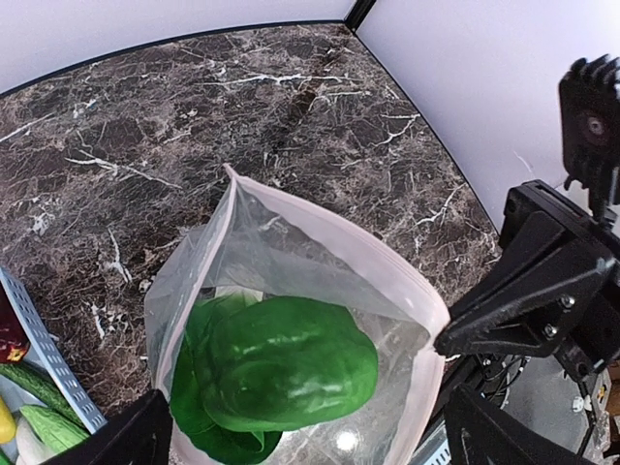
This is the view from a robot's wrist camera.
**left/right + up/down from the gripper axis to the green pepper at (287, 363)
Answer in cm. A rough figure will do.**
left by 1, down by 2

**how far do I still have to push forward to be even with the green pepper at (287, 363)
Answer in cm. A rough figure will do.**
4

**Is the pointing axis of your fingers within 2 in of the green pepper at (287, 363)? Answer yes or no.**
yes

